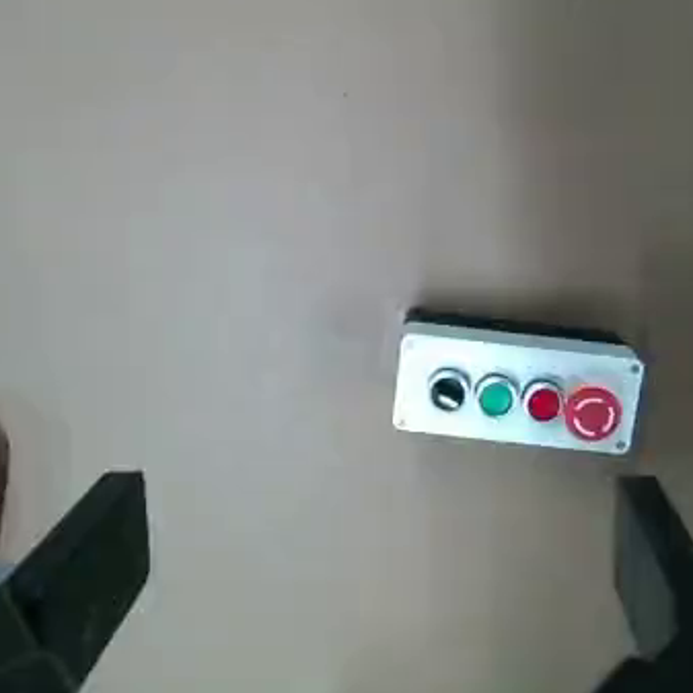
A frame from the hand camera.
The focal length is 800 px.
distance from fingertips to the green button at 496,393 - 40 cm
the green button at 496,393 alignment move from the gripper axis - right by 5 cm, then down by 11 cm
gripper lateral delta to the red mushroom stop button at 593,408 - right by 11 cm
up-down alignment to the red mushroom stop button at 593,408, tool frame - down by 12 cm
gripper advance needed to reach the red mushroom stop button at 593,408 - 38 cm
